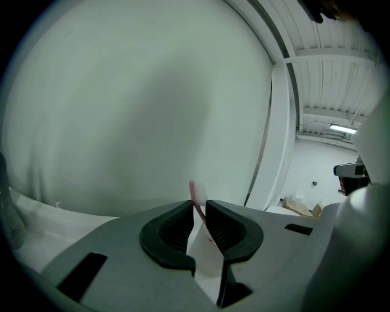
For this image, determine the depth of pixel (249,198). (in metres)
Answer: 0.866 m
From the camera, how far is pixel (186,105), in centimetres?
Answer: 27.9 cm
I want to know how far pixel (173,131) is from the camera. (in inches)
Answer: 10.8 in
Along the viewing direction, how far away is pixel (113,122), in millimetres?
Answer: 175 mm
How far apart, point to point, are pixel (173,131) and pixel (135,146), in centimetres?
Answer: 11.7 cm
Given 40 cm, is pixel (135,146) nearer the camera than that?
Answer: Yes
